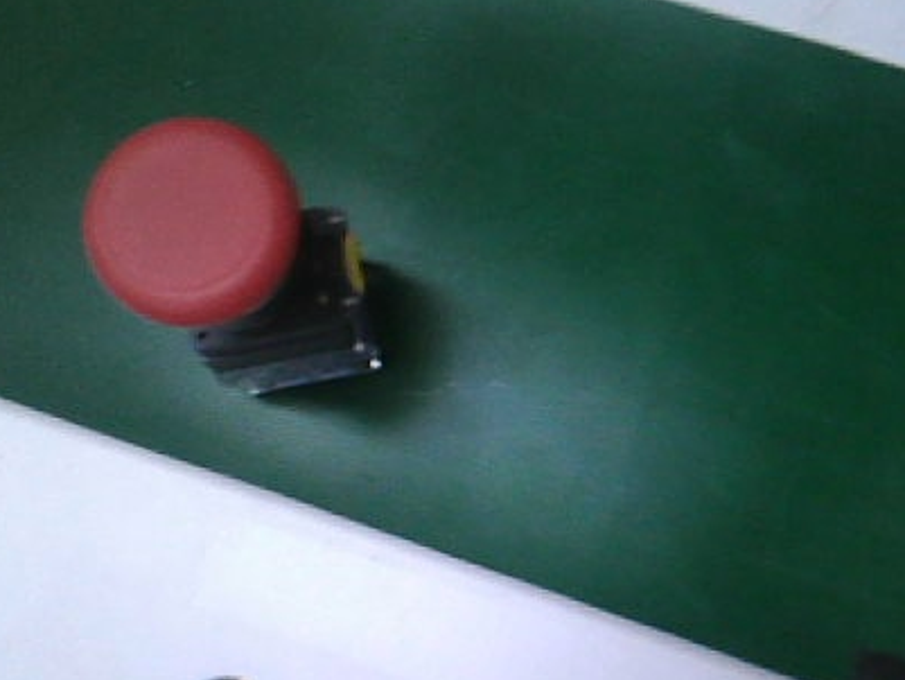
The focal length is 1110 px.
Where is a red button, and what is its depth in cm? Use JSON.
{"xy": [190, 218], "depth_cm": 19.6}
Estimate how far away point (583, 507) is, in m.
0.259
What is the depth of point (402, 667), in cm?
32.7
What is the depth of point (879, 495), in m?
0.255
